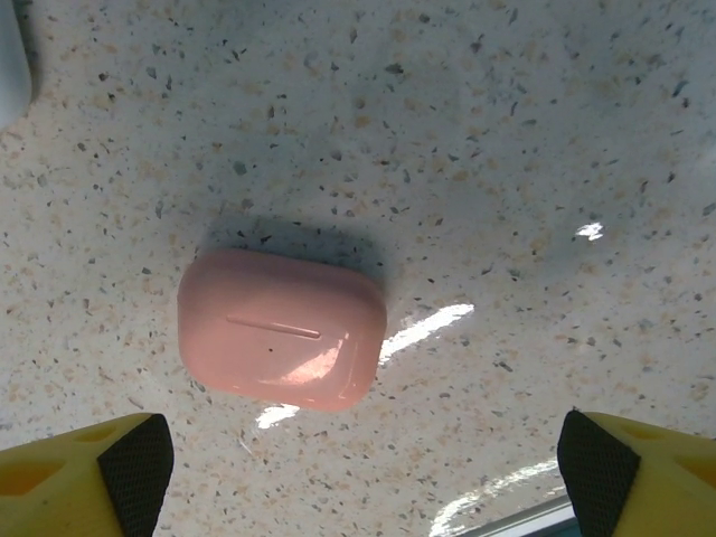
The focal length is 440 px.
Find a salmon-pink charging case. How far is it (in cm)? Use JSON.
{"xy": [276, 329], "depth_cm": 12.2}
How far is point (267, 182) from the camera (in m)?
0.124
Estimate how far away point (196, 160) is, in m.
0.124
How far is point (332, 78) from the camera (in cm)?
11.4
